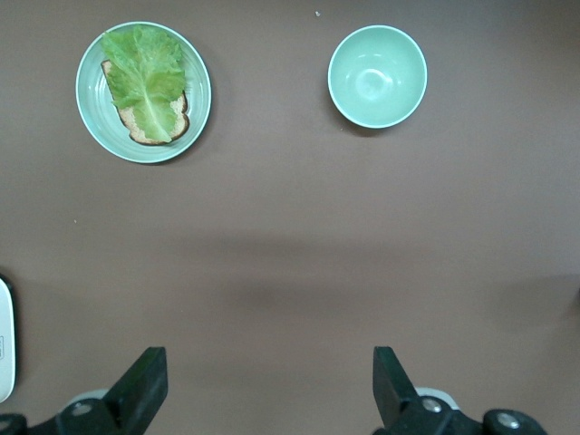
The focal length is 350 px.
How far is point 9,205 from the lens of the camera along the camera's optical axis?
562mm

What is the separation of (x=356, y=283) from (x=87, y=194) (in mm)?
454

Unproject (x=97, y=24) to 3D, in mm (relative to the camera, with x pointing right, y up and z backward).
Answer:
(-293, 295, -522)

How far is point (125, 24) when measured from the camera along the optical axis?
49.6 centimetres

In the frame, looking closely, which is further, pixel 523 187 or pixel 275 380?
pixel 275 380

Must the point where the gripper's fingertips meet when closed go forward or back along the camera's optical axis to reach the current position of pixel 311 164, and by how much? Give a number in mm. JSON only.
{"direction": "forward", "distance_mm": 378}

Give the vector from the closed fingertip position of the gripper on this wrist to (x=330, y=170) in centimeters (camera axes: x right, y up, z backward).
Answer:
(6.8, 14.0, -37.9)

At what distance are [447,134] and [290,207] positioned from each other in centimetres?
26.4

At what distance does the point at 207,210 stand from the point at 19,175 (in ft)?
1.002

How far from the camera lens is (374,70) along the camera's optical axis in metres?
0.508

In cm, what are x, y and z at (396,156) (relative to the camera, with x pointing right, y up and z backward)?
(15.9, 10.0, -53.8)

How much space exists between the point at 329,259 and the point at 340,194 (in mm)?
105

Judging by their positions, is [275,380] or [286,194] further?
[275,380]

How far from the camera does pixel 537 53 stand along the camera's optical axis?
513 millimetres

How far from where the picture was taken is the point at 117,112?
53.0 cm

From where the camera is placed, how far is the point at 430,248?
55.5cm

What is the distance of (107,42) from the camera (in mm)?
489

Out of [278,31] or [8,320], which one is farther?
[8,320]

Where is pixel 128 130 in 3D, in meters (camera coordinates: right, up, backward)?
(-0.252, 0.140, -0.534)

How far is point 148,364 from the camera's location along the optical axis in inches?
5.21

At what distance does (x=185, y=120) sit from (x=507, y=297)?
57.9 cm

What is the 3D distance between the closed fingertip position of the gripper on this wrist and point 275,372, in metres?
0.467

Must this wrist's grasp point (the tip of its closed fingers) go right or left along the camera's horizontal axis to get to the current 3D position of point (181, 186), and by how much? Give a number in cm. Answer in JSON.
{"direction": "left", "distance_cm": 16.4}

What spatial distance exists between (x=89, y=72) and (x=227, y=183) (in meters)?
0.257

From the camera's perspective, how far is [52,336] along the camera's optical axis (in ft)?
1.941
